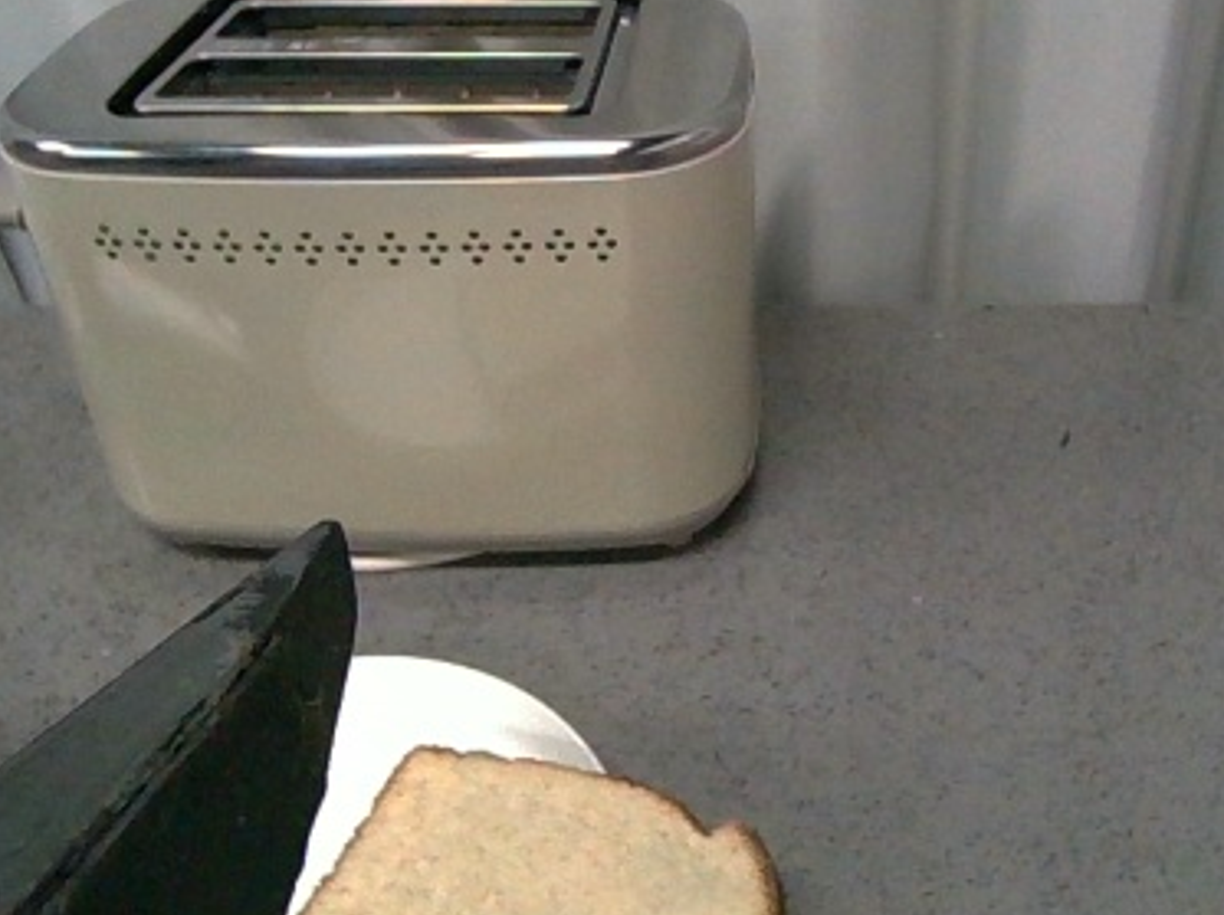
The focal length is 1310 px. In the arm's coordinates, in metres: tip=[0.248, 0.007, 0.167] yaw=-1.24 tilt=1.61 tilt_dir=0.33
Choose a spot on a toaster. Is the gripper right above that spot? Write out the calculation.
Toaster: at (395, 247)
Going straight down, the gripper lands: below the picture
Error right in the picture ≈ -0.126 m
Error up in the picture ≈ 0.294 m
Picture right, in the arm's axes = (cos(yaw), sin(yaw)) = (cos(-1.24), sin(-1.24)) = (0.325, -0.946)
Picture up, in the arm's axes = (-sin(yaw), cos(yaw)) = (0.946, 0.325)
Move = error right · picture right + error up · picture up = -0.126 · (0.325, -0.946) + 0.294 · (0.946, 0.325) = (0.237, 0.215) m
Target = tip + move = (0.248, 0.007) + (0.237, 0.215) = (0.485, 0.222) m
Length of the move = √(0.237² + 0.215²) = 0.320 m
Lined up (within 0.02 m)? 0.320 ≥ 0.02, so no
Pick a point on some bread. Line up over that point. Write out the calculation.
Bread: at (510, 896)
Going straight down, the gripper lands: below the picture
Error right in the picture ≈ -0.083 m
Error up in the picture ≈ 0.159 m
Picture right, in the arm's axes = (cos(yaw), sin(yaw)) = (cos(-1.24), sin(-1.24)) = (0.325, -0.946)
Picture up, in the arm's axes = (-sin(yaw), cos(yaw)) = (0.946, 0.325)
Move = error right · picture right + error up · picture up = -0.083 · (0.325, -0.946) + 0.159 · (0.946, 0.325) = (0.123, 0.130) m
Target = tip + move = (0.248, 0.007) + (0.123, 0.130) = (0.371, 0.137) m
Length of the move = √(0.123² + 0.130²) = 0.179 m
Lined up already (within 0.02 m)? 0.179 ≥ 0.02, so no
